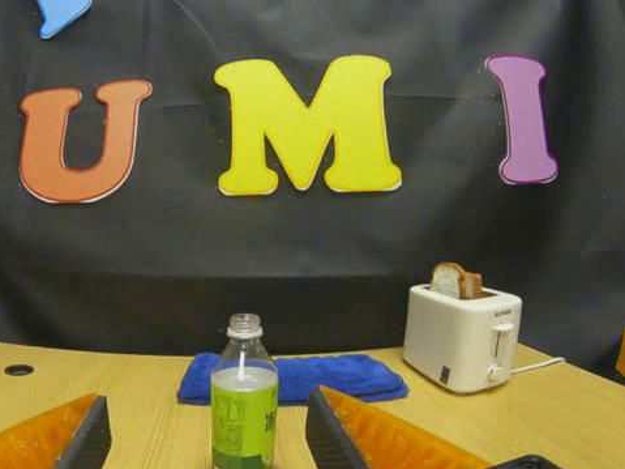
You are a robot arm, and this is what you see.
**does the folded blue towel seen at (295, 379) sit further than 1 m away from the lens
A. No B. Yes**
A

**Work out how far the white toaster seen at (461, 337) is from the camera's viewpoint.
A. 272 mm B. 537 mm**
B

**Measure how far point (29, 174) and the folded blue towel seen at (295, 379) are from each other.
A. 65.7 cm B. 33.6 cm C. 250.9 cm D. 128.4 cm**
A

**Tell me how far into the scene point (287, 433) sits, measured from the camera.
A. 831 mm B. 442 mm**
B

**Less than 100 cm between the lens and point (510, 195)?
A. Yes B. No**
A

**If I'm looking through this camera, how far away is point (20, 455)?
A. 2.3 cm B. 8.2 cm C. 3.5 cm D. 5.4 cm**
B

